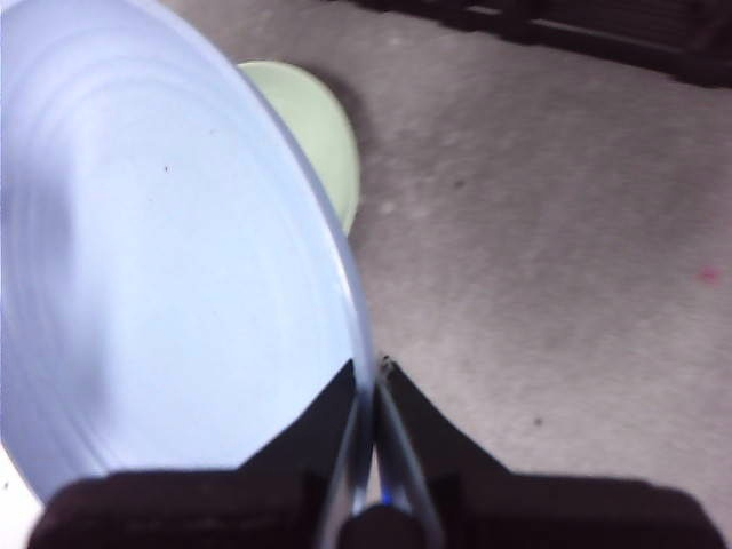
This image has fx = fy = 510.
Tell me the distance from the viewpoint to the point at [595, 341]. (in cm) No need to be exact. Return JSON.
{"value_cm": 32}
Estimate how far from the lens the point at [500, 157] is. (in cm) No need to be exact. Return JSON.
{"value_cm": 35}
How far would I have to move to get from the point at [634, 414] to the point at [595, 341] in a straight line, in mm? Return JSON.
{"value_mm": 48}
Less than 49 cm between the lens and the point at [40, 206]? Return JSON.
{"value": true}
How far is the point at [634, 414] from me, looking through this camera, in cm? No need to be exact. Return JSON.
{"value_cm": 31}
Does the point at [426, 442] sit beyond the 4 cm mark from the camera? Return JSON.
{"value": true}
